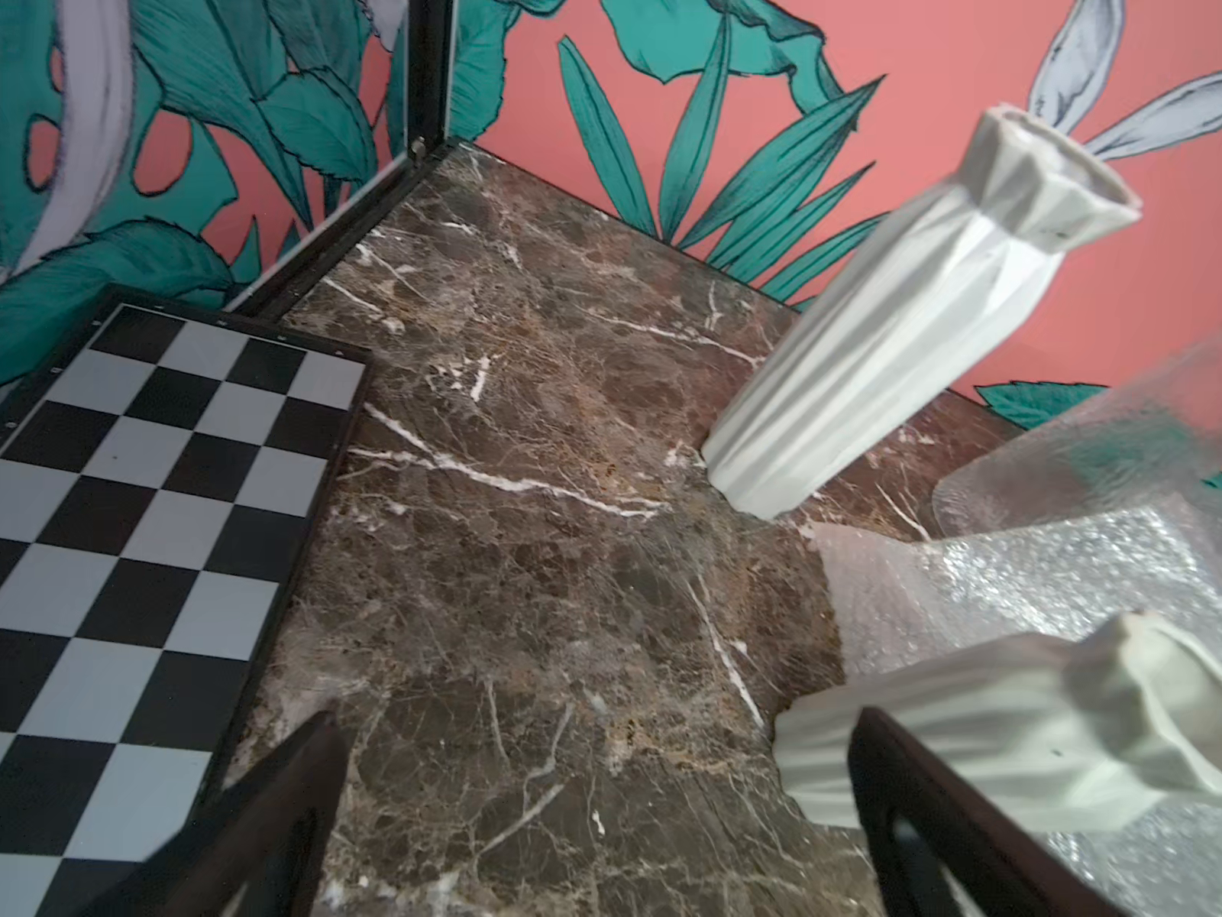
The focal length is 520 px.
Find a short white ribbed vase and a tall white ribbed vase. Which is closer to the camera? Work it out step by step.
Short white ribbed vase: at (1097, 727), depth ≈ 15.7 cm
Tall white ribbed vase: at (945, 281), depth ≈ 22.4 cm
Compare the depths: 15.7 < 22.4
Answer: short white ribbed vase
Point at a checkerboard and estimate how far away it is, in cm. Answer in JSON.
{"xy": [79, 597], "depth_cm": 20.9}
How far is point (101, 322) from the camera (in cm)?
27.2
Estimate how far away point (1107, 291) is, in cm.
47.6
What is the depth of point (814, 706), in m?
0.27
